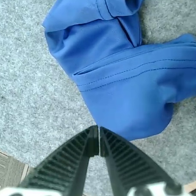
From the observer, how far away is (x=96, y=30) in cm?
18.4

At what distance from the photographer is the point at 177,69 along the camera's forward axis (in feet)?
0.527

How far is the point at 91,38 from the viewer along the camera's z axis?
7.45 inches

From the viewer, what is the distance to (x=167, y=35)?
0.658 ft

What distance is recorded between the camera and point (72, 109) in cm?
24.6

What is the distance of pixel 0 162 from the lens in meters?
1.166

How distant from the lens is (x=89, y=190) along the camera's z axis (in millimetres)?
256

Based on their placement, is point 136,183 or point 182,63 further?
point 182,63

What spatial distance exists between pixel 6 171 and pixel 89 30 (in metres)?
1.212

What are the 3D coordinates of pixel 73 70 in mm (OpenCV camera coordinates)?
(-26, -29, 210)

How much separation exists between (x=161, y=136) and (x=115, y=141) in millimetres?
124

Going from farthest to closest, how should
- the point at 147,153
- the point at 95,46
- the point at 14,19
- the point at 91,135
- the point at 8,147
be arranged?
the point at 8,147 → the point at 14,19 → the point at 147,153 → the point at 95,46 → the point at 91,135

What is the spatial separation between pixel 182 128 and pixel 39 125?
180 mm

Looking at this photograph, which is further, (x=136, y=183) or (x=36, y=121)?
(x=36, y=121)

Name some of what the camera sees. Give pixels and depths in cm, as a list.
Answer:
- crumpled blue shirt (135,81): 17.3 cm

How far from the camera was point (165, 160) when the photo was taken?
220 mm

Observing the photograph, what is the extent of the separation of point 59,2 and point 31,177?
0.167 metres

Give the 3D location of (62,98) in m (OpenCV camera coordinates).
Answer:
(-0.045, 0.000, 0.248)
